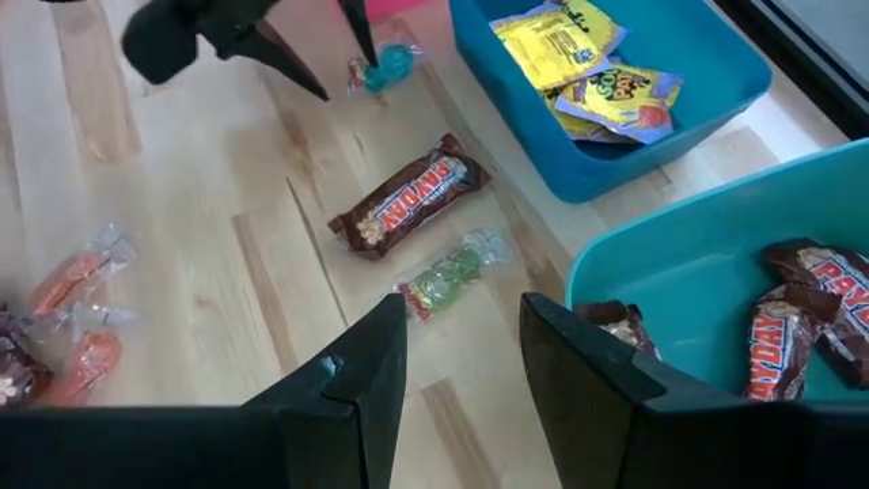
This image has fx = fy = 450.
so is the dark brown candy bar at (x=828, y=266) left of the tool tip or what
No

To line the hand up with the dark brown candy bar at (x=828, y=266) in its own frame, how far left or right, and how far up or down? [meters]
To center the dark brown candy bar at (x=828, y=266) on the tool axis, the gripper moves 0.206 meters to the right and 0.042 meters down.

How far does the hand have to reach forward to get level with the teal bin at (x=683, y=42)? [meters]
Approximately 0.216 meters.

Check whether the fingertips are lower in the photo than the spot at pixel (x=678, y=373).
No.

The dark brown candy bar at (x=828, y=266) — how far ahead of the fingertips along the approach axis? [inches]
About 4.9 inches.

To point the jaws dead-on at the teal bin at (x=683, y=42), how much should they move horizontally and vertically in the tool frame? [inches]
The sideways and vertical offset from the gripper's axis to the teal bin at (x=683, y=42) is 5.9 inches to the right and 3.0 inches up.

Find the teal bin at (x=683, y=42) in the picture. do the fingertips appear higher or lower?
In the picture, the fingertips appear lower than the teal bin at (x=683, y=42).

